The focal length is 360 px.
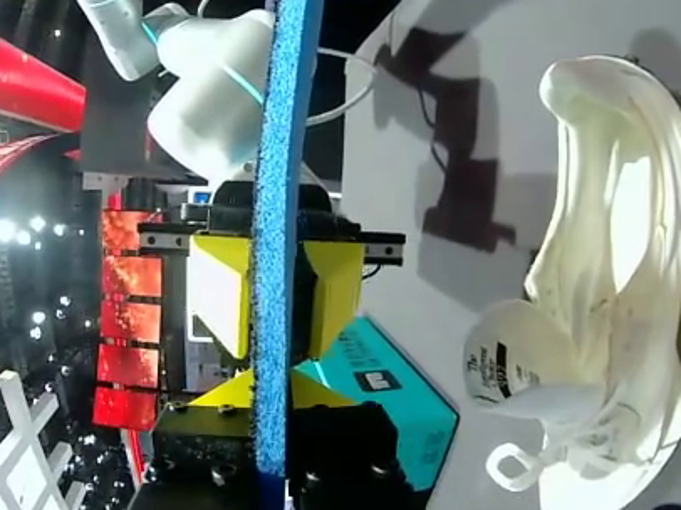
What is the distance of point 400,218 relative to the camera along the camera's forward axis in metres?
0.591

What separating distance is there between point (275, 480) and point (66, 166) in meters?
6.545

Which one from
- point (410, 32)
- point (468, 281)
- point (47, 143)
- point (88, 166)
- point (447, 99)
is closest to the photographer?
point (468, 281)

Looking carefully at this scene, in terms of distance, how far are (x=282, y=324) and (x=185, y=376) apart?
6900 millimetres

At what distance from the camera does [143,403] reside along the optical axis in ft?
18.020

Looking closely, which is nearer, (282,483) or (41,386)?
(282,483)

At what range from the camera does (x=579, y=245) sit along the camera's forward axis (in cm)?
17.1

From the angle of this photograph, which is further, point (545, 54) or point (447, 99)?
point (447, 99)

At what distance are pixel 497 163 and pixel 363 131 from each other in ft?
1.557

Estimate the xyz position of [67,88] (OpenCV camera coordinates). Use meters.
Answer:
(-3.563, -2.250, 3.311)

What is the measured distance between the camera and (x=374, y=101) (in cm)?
69.1

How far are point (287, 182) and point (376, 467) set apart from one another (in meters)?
0.066

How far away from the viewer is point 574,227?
0.556 ft

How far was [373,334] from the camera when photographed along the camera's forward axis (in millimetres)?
627

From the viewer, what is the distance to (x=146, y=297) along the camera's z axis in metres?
5.608

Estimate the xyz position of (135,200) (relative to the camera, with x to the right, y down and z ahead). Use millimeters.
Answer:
(-3578, -951, 5437)

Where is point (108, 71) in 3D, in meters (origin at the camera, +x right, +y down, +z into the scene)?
(-1.501, -1.229, 1.751)

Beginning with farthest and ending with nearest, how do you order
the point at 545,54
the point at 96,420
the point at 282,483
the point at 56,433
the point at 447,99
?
the point at 96,420, the point at 56,433, the point at 447,99, the point at 545,54, the point at 282,483

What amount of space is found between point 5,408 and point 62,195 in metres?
3.662

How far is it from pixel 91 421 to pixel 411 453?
24.966ft

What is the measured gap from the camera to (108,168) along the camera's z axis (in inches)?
73.66

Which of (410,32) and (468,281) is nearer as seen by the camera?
(468,281)

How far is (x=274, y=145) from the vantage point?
68mm
